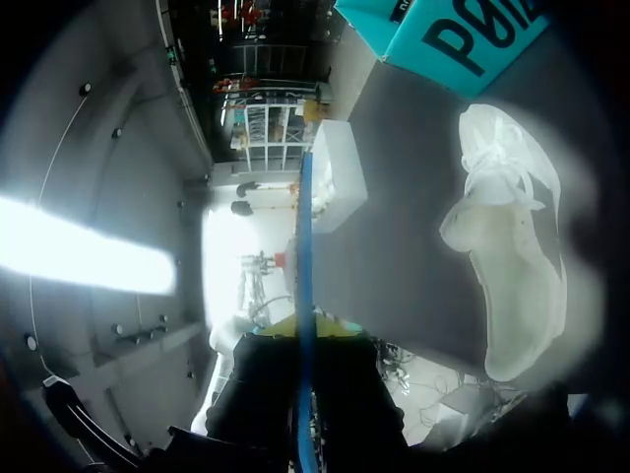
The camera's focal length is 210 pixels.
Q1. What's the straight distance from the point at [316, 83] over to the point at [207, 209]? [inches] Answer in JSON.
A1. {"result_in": 153.0}

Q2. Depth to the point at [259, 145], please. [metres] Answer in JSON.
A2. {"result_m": 3.930}

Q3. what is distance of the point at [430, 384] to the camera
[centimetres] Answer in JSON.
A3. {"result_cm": 106.3}

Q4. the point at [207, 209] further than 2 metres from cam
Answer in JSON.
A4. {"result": true}

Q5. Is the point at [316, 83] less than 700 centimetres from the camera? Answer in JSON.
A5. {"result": true}

